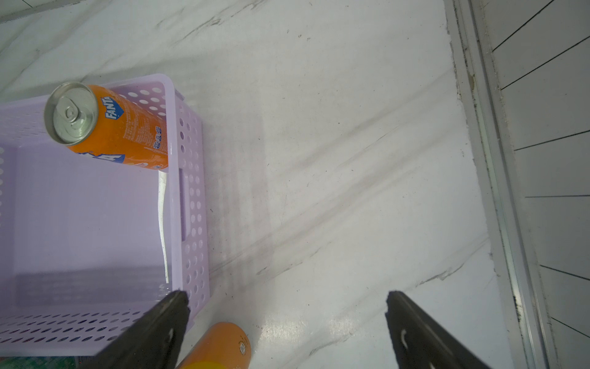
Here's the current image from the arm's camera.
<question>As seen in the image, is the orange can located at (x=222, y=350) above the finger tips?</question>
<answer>no</answer>
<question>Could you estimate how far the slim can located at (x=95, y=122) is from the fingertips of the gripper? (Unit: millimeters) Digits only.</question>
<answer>217</answer>
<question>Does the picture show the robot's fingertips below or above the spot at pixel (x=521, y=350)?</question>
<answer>above</answer>
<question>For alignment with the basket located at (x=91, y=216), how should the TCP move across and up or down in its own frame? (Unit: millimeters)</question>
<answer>left by 289 / down by 85</answer>
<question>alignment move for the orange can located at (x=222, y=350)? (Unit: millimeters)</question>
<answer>left by 67 / down by 146</answer>
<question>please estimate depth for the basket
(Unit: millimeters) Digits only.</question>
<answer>302</answer>
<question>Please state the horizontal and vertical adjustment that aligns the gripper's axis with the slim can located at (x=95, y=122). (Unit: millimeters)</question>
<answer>left by 171 / up by 53</answer>
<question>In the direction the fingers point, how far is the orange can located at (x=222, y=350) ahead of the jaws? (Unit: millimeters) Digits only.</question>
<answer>55</answer>
